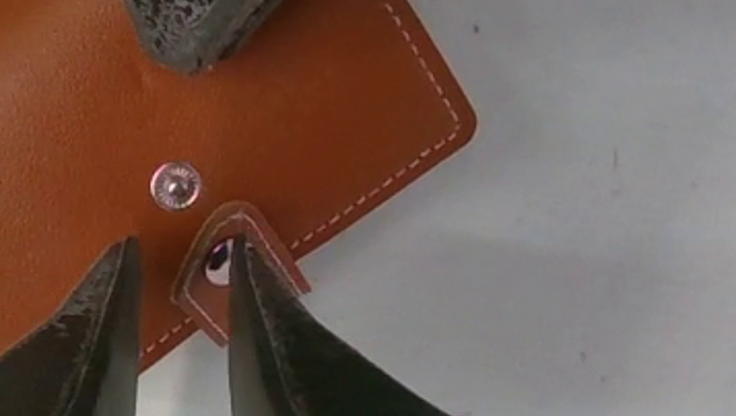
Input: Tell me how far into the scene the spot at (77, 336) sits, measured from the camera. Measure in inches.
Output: 3.8 in
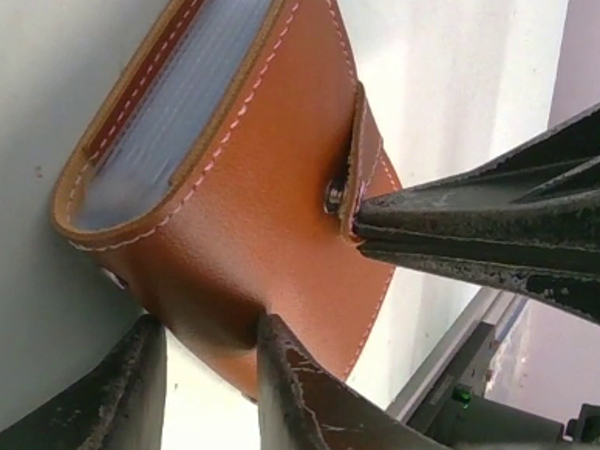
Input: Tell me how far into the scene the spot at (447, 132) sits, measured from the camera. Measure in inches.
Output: 12.7 in
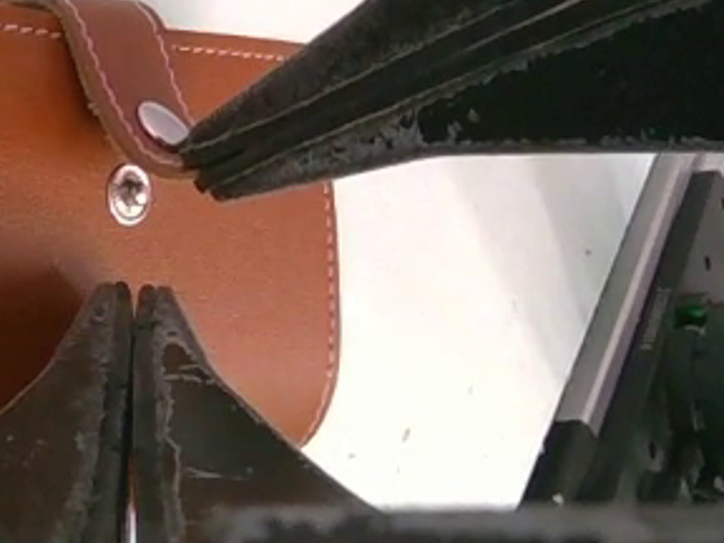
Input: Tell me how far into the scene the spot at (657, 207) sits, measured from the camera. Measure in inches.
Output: 17.0 in
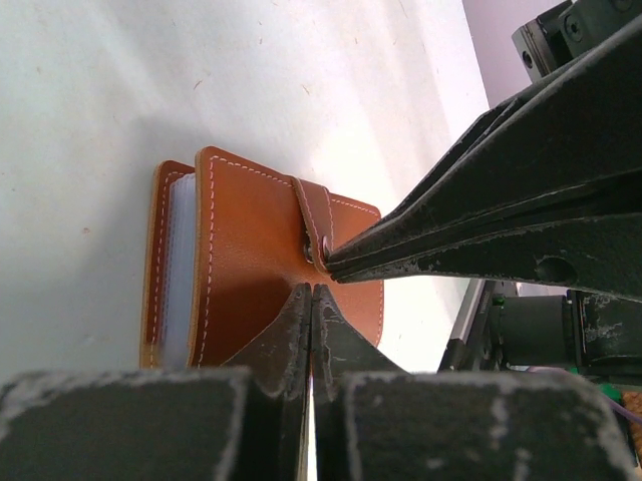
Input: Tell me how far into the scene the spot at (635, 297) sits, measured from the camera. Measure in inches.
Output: 3.3 in
